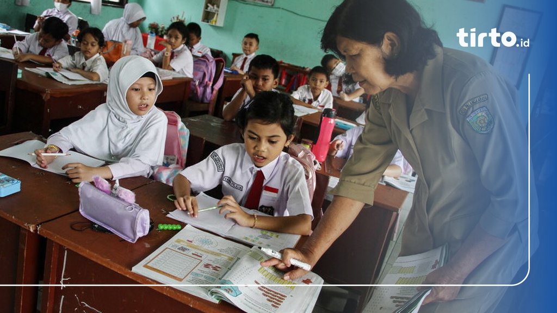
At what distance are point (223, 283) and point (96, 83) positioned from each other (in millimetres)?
1972

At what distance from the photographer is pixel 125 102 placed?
1.55m

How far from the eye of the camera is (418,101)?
0.80 metres

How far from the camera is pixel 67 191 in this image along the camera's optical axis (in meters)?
1.13

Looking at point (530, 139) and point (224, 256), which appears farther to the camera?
point (224, 256)

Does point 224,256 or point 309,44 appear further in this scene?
point 309,44

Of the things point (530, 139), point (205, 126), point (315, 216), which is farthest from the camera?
point (205, 126)

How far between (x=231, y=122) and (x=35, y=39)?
5.77ft

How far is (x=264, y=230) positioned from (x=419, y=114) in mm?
528

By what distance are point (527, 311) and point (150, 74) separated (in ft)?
4.65

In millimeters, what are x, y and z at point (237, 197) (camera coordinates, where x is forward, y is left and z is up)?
(1465, 138, -139)

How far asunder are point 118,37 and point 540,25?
454 centimetres

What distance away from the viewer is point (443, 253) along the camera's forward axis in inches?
31.6

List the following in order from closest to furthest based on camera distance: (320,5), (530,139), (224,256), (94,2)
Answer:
(530,139)
(224,256)
(320,5)
(94,2)

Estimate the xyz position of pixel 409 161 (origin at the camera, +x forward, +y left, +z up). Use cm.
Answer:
(91, -28, -1)

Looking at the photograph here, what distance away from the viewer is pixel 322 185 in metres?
1.65

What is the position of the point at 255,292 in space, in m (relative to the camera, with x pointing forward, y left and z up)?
(0.81, 0.04, -0.26)

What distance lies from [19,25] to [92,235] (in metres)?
4.89

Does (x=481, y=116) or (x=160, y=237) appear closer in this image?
(x=481, y=116)

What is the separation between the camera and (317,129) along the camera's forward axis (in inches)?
98.7

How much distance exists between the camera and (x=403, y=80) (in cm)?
80

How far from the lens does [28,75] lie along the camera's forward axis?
90.5 inches

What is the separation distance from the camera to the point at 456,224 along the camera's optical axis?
787mm
